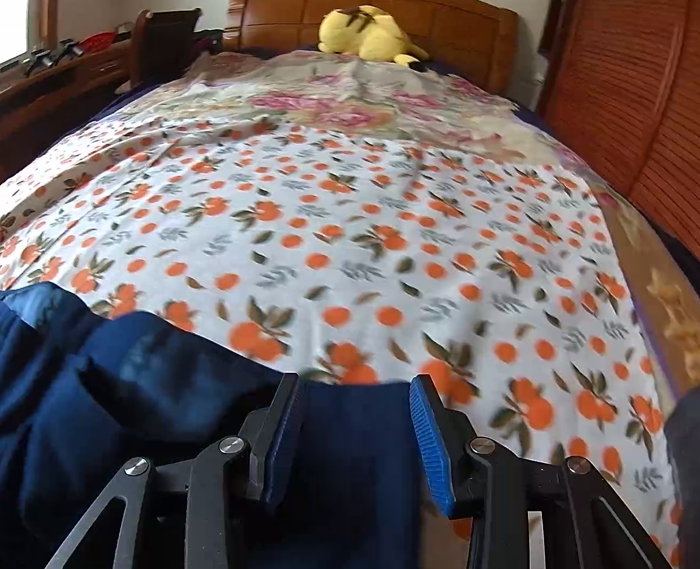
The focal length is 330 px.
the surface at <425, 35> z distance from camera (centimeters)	124.0
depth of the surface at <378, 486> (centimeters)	17.9
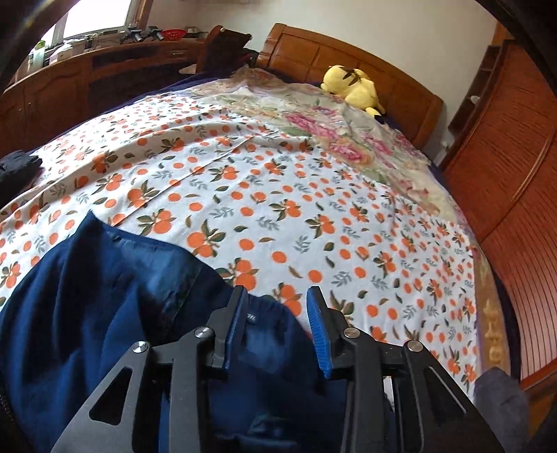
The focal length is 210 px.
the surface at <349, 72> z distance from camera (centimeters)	112.7
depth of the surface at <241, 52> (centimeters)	102.0
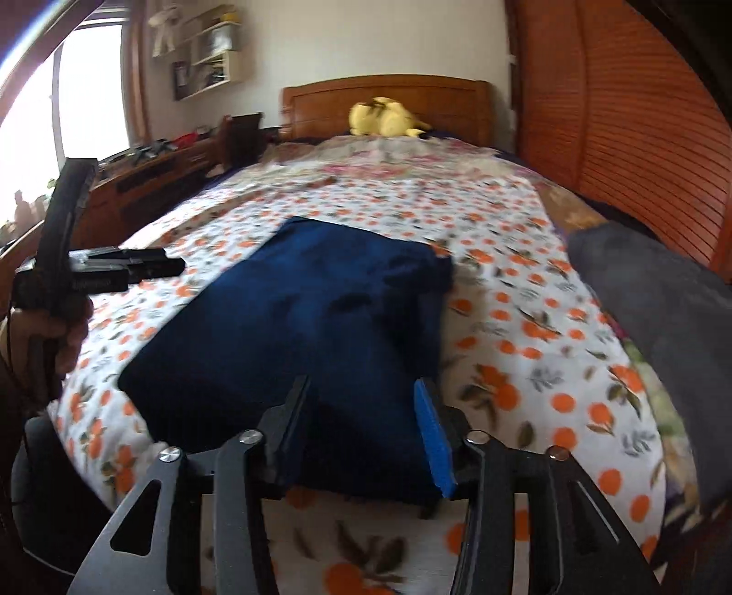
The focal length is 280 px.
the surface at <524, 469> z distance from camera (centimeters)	6.7
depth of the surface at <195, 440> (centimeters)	15.2
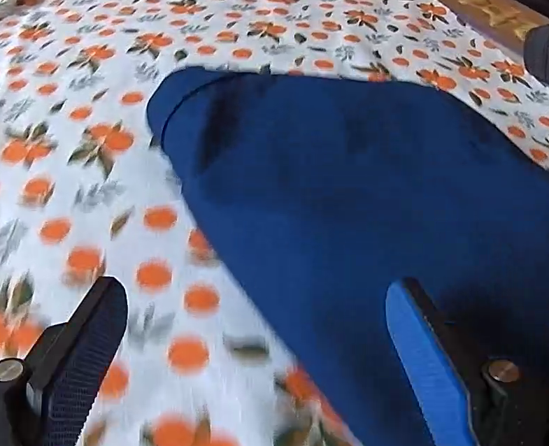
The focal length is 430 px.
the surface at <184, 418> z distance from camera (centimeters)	17.1
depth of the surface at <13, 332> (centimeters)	18.7
